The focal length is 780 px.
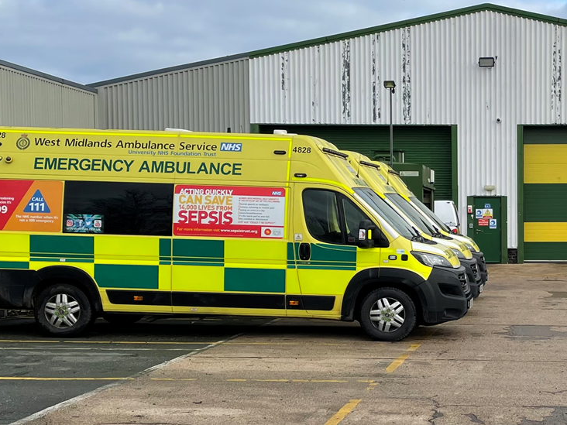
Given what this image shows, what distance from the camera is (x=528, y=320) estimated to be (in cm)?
1244

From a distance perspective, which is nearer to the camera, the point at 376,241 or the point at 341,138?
the point at 376,241

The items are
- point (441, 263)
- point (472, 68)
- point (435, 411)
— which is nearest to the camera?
point (435, 411)

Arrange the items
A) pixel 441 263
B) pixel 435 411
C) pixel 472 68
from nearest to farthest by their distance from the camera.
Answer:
1. pixel 435 411
2. pixel 441 263
3. pixel 472 68

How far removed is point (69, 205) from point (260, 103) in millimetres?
16338

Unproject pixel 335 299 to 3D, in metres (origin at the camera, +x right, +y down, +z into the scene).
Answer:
(0.67, 1.12, 10.12)

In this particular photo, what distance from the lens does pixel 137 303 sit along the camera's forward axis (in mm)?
10510

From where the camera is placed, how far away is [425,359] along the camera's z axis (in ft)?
29.0

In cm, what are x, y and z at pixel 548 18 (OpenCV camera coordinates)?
(874, -640, 2581)

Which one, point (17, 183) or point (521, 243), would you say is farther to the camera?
point (521, 243)

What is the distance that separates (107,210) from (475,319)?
6099 mm

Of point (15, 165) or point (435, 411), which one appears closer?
point (435, 411)

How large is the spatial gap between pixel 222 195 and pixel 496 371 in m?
4.20

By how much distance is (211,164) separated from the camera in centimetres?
1048

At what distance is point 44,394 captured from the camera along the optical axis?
23.3 ft

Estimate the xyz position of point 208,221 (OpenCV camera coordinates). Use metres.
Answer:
(-0.99, 0.12, 10.38)

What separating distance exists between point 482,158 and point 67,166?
1862 centimetres

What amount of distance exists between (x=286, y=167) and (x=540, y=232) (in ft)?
60.4

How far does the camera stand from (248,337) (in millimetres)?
10812

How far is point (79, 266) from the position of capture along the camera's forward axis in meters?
10.5

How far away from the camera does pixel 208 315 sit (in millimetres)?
10686

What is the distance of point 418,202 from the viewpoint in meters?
15.6

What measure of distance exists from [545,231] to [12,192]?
2032 cm
